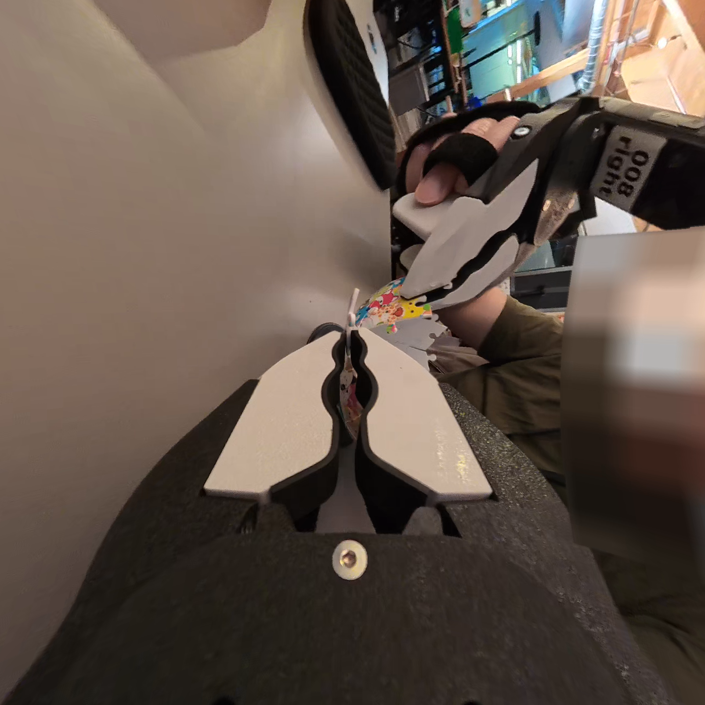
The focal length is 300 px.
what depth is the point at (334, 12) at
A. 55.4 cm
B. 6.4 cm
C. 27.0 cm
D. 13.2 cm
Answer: C. 27.0 cm
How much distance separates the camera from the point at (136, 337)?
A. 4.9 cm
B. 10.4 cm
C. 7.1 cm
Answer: B. 10.4 cm
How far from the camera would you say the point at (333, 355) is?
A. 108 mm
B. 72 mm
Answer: A. 108 mm
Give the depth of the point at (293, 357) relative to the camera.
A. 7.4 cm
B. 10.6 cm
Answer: B. 10.6 cm
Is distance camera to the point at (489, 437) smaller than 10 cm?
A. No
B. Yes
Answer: B. Yes
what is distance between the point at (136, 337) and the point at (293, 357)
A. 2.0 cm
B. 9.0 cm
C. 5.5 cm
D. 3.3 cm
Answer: C. 5.5 cm
